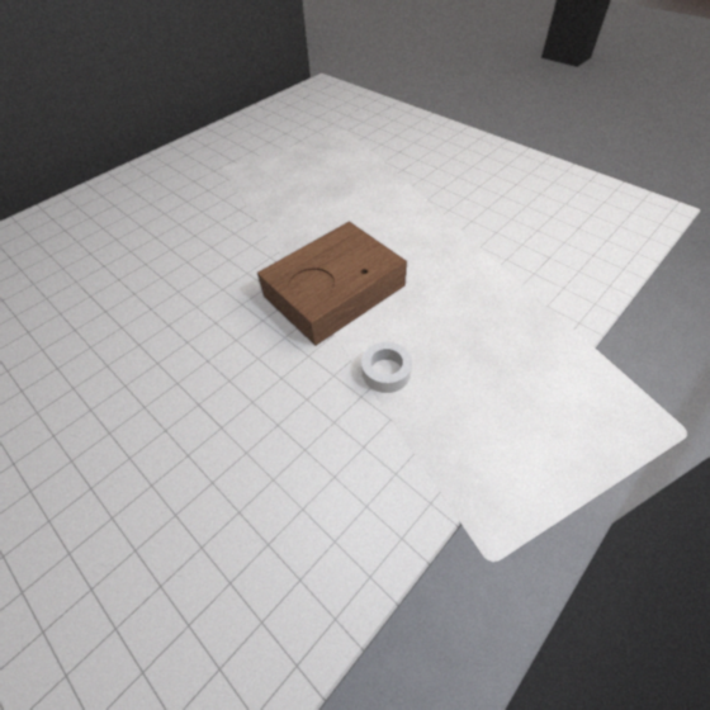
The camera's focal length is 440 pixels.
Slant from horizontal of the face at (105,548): 0°
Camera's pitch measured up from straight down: 37°
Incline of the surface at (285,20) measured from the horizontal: 90°
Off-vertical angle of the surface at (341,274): 89°
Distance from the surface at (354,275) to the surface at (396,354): 4.0 inches
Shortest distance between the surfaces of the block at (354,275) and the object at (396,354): 2.0 inches
